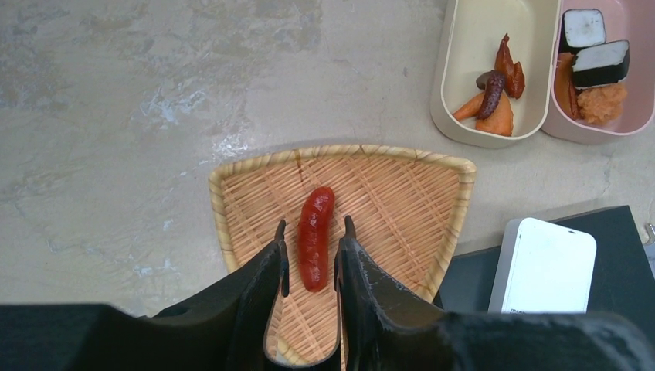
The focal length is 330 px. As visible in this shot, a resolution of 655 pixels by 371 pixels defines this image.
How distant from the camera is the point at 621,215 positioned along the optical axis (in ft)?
1.017

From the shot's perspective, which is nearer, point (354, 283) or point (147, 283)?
point (354, 283)

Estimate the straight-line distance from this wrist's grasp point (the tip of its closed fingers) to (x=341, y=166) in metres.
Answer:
0.167

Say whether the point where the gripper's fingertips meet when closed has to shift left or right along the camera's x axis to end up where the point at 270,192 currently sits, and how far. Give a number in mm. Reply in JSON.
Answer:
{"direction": "left", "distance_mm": 49}

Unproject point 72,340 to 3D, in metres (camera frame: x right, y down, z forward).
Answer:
(-0.025, 0.015, 0.031)

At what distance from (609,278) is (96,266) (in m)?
0.481

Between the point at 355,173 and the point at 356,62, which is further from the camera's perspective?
the point at 356,62

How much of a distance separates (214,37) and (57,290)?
29.3 cm

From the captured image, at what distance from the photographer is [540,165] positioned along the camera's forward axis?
341 millimetres

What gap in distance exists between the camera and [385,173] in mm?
304

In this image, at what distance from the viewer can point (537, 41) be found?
33.9cm

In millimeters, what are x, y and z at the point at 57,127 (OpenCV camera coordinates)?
(-279, -62, 333)

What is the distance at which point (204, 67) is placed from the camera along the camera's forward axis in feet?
1.137

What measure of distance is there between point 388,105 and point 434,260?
0.162 metres

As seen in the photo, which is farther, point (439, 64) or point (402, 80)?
point (402, 80)

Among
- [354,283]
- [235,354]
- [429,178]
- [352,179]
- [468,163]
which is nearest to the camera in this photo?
[235,354]

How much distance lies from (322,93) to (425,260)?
0.194 metres

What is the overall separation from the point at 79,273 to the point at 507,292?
391mm

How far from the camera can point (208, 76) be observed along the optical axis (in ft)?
1.133

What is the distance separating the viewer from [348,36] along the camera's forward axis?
356 millimetres

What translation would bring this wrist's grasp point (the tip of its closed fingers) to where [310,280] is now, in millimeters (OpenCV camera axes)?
(-11, 57, 146)

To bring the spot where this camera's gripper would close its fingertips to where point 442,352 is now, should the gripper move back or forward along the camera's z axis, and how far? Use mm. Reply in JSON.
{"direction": "back", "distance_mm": 112}

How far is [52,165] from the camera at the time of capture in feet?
1.075

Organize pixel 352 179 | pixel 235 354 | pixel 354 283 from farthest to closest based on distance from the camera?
pixel 352 179, pixel 354 283, pixel 235 354

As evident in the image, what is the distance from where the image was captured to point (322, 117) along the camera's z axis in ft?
1.123

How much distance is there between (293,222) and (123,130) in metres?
0.200

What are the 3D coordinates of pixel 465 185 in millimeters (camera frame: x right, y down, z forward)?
(109, -2, 272)
